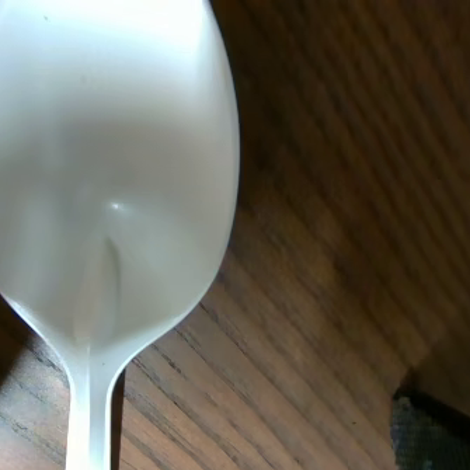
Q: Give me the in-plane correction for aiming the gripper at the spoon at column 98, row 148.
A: 0.4 inches left and 2.2 inches up, roughly.
